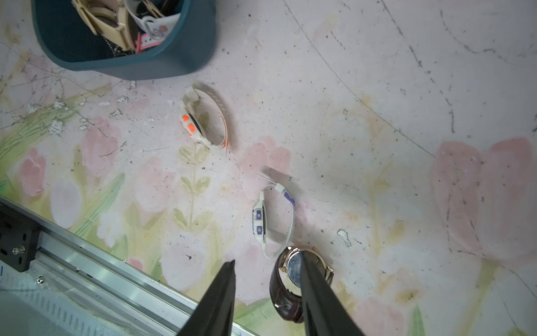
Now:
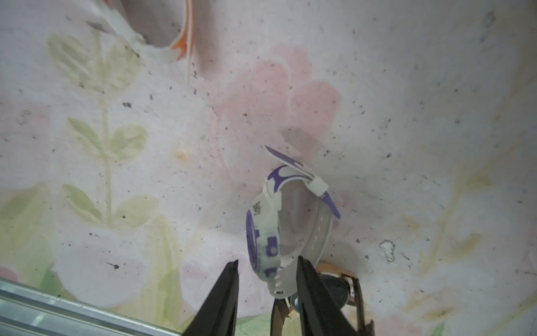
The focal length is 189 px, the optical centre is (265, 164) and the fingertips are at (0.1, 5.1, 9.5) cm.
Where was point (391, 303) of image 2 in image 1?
[364, 285]
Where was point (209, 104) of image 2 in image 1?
[235, 163]
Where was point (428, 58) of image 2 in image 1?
[324, 129]
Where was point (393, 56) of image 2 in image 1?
[308, 132]
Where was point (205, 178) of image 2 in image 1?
[234, 198]
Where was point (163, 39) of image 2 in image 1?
[218, 142]
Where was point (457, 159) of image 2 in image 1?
[361, 173]
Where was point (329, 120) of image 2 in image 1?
[287, 162]
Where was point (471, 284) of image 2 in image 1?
[420, 264]
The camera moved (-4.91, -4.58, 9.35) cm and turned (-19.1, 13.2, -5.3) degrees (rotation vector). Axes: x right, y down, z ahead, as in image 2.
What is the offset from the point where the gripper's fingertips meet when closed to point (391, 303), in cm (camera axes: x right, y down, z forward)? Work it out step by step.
Match in image 1: (364, 285)
Lens distortion: small
Without the rotation = (364, 285) rotated by (19.1, -13.2, 5.3) degrees = (298, 209)
Shift in y = 209 - 303 = -94 px
Pixels from centre = 209 - 164 = 45 px
Depth = (focal length * move down - pixels from centre * move ahead) / shift = (189 * (-4.58) - 45 * 9.35) / (-94) = (-865.62 - 420.75) / (-94) = -1286.37 / (-94) = 13.7 cm
Right of the camera ~ 9.1 cm
Down from the camera ~ 9.5 cm
From the fingertips = (right, down, depth) - fingertips = (9.1, 9.5, 13.7) - (0.1, 5.1, 9.5) = (9.0, 4.4, 4.2) cm
Between the fingers? no
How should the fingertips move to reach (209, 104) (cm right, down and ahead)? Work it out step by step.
Match in image 1: (235, 163)
Lens distortion: small
Without the rotation = (235, 163) rotated by (19.1, -13.2, 5.3) degrees = (187, 89)
Shift in x = 187 - 209 = -22 px
Pixels from centre = 187 - 265 = -78 px
Depth = (focal length * move right - pixels from centre * move ahead) / shift = (189 * (-4.91) - (-78) * 9.35) / (-22) = (-927.99 - (-729.3)) / (-22) = -198.69 / (-22) = 9.0 cm
Right of the camera ~ -2.7 cm
Down from the camera ~ -2.7 cm
From the fingertips = (right, down, depth) - fingertips = (-2.7, -2.7, 9.0) - (0.1, 5.1, 9.5) = (-2.8, -7.8, -0.5) cm
Between the fingers? no
